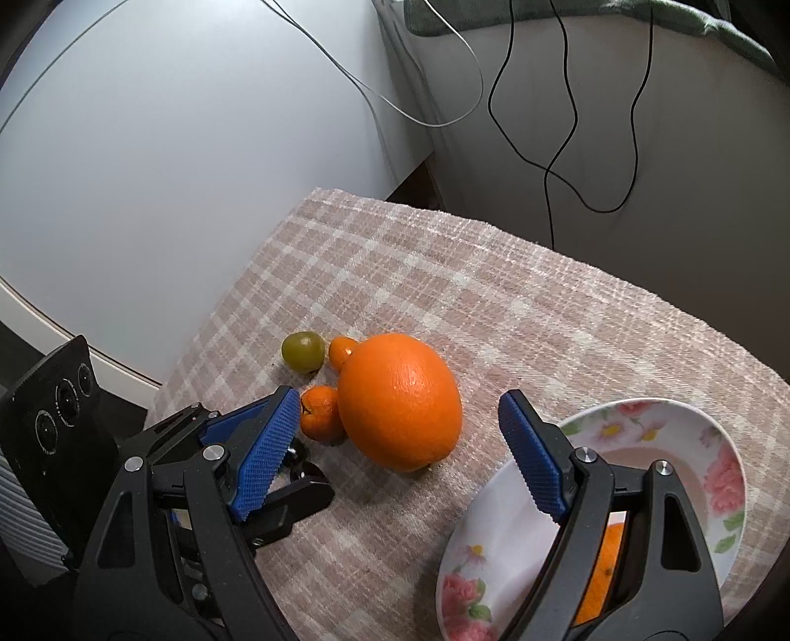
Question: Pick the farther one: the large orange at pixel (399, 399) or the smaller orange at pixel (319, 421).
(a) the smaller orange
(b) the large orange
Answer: (a)

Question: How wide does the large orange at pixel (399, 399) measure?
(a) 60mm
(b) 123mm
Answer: (a)

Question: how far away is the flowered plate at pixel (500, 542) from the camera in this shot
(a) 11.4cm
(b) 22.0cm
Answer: (a)

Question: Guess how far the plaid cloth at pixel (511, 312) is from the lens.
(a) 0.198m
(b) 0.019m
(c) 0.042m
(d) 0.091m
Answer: (a)

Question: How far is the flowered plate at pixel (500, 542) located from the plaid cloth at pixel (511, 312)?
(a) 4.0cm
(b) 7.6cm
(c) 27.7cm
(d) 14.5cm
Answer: (d)

